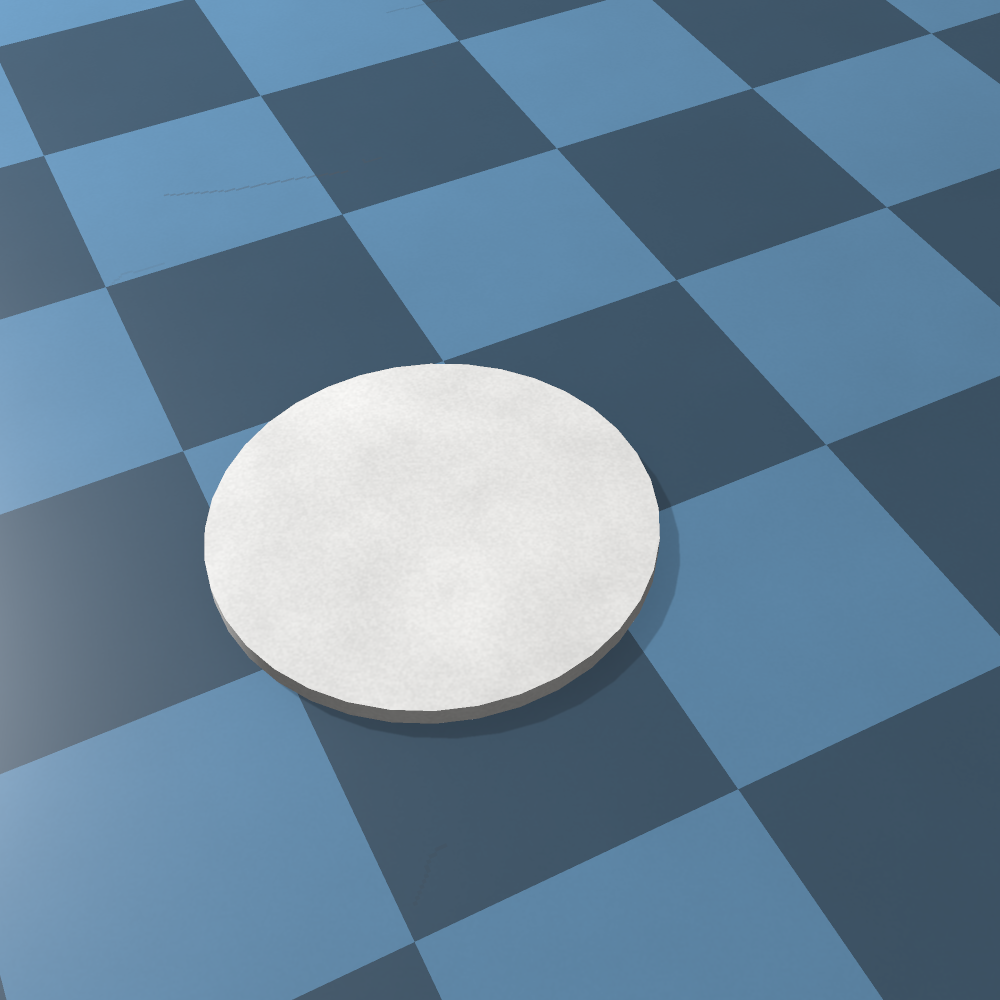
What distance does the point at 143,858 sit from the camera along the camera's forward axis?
22.6 cm

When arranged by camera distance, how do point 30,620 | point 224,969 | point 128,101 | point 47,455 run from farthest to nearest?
1. point 128,101
2. point 47,455
3. point 30,620
4. point 224,969

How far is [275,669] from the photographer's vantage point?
0.804 ft

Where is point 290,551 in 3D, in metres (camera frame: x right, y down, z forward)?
(-0.040, 0.010, 0.263)

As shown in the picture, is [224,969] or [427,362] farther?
[427,362]

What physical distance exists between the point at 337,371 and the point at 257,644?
0.249ft

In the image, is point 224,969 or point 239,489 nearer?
point 224,969

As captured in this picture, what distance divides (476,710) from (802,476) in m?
0.086

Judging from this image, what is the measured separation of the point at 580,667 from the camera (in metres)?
0.246

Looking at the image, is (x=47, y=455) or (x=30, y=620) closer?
(x=30, y=620)

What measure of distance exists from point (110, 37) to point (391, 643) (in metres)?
0.235

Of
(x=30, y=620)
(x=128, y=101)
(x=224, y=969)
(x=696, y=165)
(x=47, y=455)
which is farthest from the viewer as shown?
(x=128, y=101)

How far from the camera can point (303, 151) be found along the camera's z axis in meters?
0.357

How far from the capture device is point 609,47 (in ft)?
1.269

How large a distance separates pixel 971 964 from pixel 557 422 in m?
0.128

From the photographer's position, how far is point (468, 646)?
0.247m

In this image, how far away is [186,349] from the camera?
1.009 ft

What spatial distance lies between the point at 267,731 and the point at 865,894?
103mm

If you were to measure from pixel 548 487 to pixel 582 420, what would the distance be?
2.0cm

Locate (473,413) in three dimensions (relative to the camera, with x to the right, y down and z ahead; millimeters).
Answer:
(-5, -18, 286)

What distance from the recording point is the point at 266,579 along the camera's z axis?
25.9 cm

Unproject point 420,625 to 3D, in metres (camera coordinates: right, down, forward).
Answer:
(-0.014, 0.023, 0.251)

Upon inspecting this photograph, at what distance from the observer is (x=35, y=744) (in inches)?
9.47
